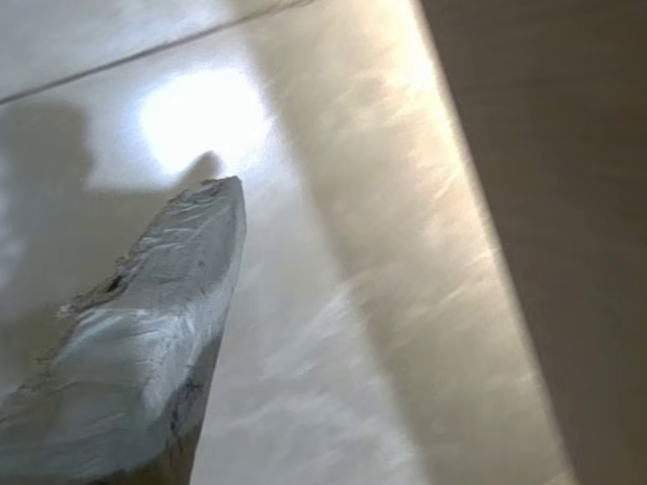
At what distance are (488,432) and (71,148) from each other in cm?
47.8

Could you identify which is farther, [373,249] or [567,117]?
[373,249]

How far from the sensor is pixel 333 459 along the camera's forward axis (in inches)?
25.68

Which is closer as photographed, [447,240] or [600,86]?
[600,86]

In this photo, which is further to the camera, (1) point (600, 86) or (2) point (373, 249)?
(2) point (373, 249)

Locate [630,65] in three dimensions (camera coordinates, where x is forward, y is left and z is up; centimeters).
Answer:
(24.5, -11.7, 6.8)

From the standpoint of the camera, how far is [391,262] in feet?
2.080

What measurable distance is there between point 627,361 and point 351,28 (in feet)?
1.236

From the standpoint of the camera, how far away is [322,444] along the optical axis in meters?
0.647

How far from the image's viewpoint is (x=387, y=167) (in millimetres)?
618

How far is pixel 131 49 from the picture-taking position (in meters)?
0.554

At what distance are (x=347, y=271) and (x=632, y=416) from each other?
309 millimetres

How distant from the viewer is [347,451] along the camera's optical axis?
655mm

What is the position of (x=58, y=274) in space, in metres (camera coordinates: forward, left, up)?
(0.567, 0.208, -0.026)

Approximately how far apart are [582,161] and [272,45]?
0.343 metres

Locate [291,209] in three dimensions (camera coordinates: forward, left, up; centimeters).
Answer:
(60.3, 2.7, 2.9)

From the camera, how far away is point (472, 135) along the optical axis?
0.399 m

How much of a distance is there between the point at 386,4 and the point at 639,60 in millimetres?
387

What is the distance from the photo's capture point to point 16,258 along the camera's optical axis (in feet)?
1.835

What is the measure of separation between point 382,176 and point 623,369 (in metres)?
0.315

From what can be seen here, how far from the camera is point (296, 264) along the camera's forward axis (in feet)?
2.009
